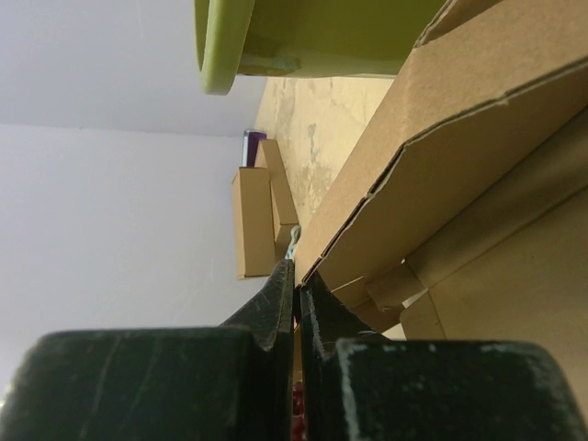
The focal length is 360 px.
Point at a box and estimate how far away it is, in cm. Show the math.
Location: (252, 201)
Edge pixels: (249, 169), (256, 276)
Span in the image = √((256 - 249)² + (276 - 169)²) = 107 px
Physical span ≈ 17.7 cm
Distance from the camera = focal length · physical span / span in the image = 360 · 17.7 / 107 = 59.6 cm
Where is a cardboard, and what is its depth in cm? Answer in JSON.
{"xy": [484, 89], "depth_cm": 7.4}
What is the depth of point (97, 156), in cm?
80.0
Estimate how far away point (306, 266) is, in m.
0.122
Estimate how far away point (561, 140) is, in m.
0.157
